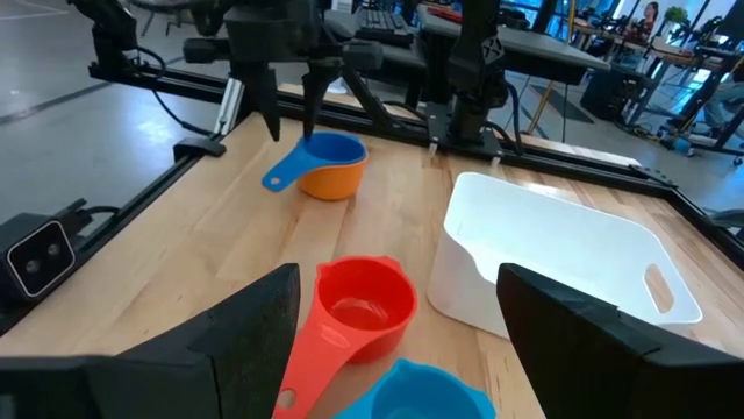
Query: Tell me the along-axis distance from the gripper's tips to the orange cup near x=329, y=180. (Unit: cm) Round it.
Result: Approximately 32 cm.
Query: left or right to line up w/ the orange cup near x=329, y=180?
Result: Left.
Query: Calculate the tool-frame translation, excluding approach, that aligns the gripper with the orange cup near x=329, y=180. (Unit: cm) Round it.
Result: Left 6 cm / down 6 cm.
